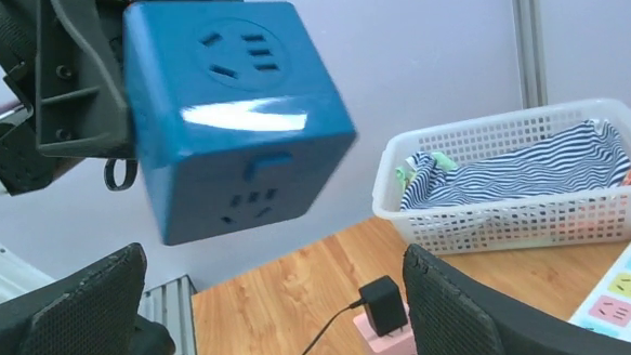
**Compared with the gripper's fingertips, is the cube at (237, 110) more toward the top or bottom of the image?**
top

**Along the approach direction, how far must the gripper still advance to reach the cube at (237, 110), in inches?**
0.9

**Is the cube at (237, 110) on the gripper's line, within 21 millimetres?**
nope

